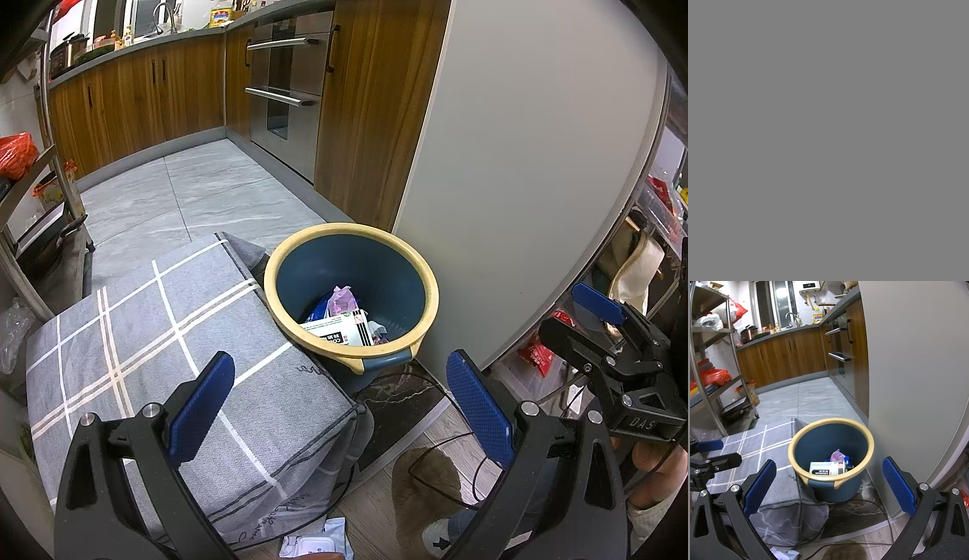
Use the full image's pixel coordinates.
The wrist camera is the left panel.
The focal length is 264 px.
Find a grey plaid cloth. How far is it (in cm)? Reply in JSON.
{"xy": [171, 344], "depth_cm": 30.4}
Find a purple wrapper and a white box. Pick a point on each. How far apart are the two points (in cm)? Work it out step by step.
Purple wrapper: at (342, 298), depth ≈ 47.8 cm
White box: at (341, 329), depth ≈ 45.3 cm
Gap across the image ≈ 5.1 cm
Depth gap = 47.8 − 45.3 = 2.5 cm
Total distance = √(gap across the image² + depth gap²) = √(5.1² + 2.5²) = 5.7 cm
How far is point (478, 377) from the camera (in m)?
0.08
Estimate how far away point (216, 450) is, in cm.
22.5
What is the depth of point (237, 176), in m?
1.09
